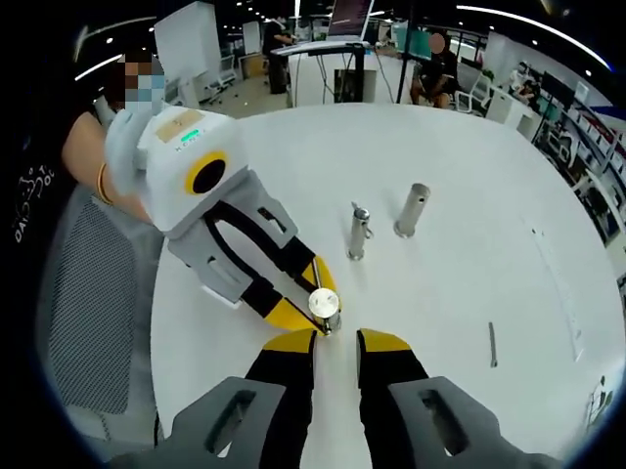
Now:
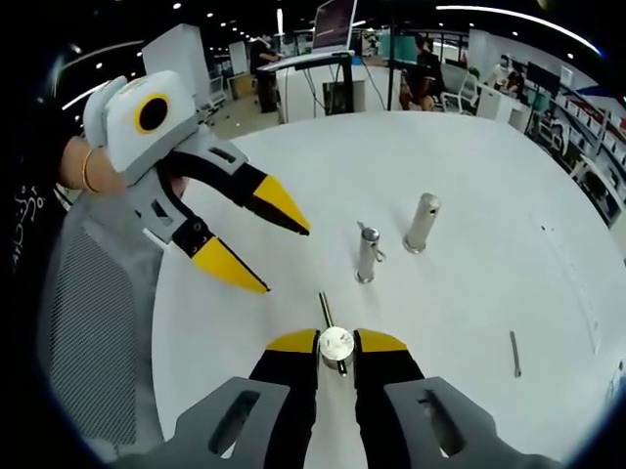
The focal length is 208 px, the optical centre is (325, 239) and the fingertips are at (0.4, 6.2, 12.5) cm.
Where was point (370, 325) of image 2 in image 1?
[358, 300]
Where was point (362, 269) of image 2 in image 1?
[353, 247]
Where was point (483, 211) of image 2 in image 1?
[474, 207]
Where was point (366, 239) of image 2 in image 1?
[357, 218]
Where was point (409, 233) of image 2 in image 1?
[400, 218]
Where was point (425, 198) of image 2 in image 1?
[417, 188]
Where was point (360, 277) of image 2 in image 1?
[351, 255]
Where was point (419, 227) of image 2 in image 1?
[409, 213]
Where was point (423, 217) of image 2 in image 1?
[413, 204]
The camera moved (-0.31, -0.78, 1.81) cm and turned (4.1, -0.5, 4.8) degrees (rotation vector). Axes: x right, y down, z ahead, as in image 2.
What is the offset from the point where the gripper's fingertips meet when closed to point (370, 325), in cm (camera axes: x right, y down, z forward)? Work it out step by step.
In image 1: (358, 300)
Lens distortion: too large to triangulate
Depth by eye ≈ 16.5 cm
Right of the camera ≈ 3.9 cm
Down from the camera ≈ 7.5 cm
Offset = (right, down, depth) - fingertips = (3.9, 7.5, 16.5) - (0.4, 6.2, 12.5) = (3.5, 1.3, 4.0) cm
Between the fingers? no
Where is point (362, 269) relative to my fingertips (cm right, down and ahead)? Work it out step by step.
In image 1: (353, 247)
Lens distortion: small
With the camera's turn undone = (353, 247) rotated by (-4.1, 0.5, -4.8) degrees = (356, 260)
Disparity in y = 260 - 269 = -9 px, too small to triangulate
Depth by eye ≈ 17.4 cm
Right of the camera = (x - centre x) * depth / focal length = (362 - 325) * 17.4 / 208 = 3.1 cm
Down from the camera = (y - centre y) * depth / focal length = (269 - 239) * 17.4 / 208 = 2.5 cm
Offset = (right, down, depth) - fingertips = (3.1, 2.5, 17.4) - (0.4, 6.2, 12.5) = (2.7, -3.7, 4.9) cm
Between the fingers? no
